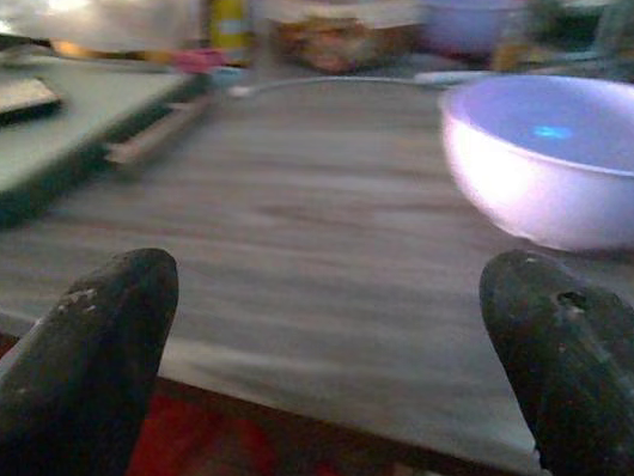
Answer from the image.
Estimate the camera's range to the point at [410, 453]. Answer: 6.6 in
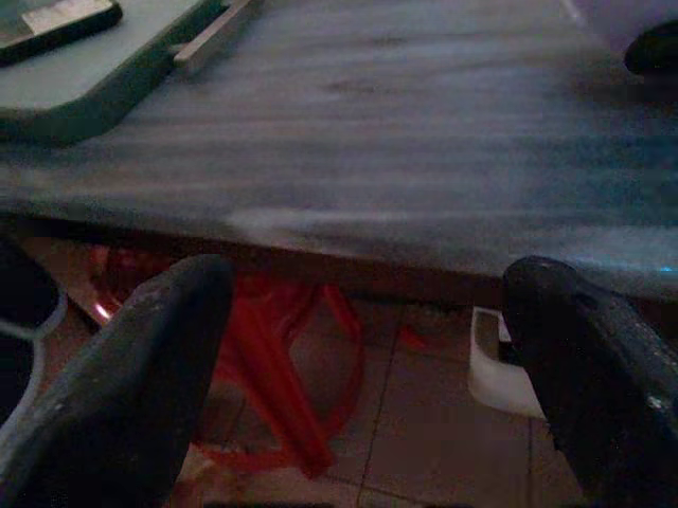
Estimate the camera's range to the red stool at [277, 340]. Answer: 19.1 in
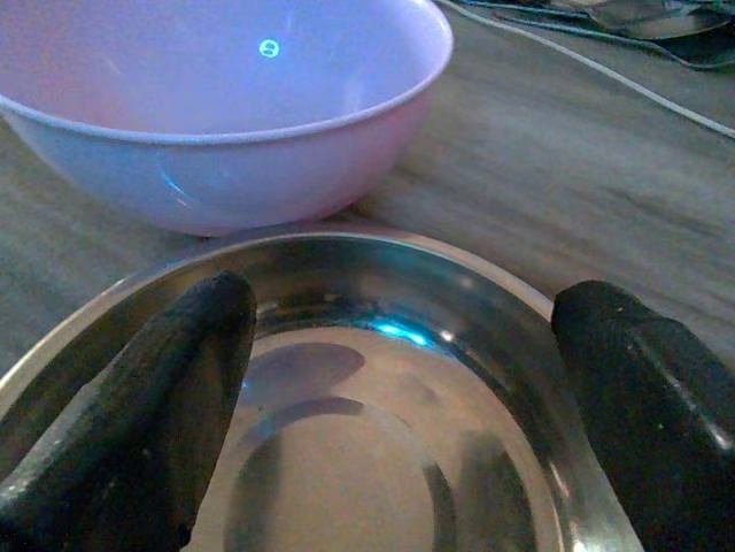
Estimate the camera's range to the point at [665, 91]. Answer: 9.8 in
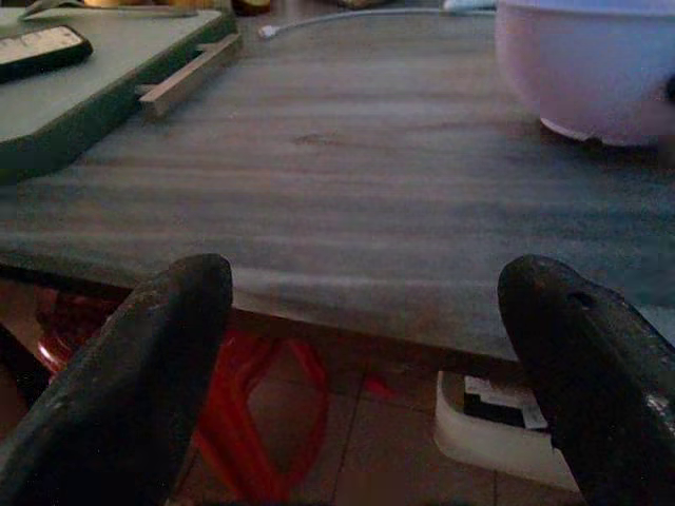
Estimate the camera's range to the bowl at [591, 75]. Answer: 6.4 in
